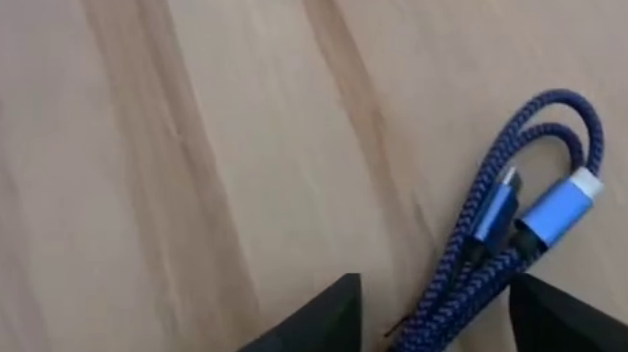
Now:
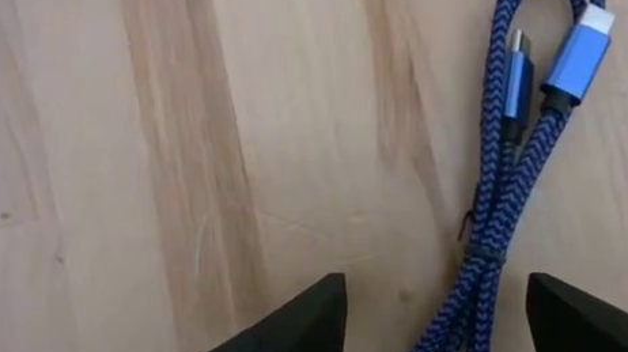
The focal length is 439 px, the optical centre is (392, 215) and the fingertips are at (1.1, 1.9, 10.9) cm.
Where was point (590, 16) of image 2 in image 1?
[580, 175]
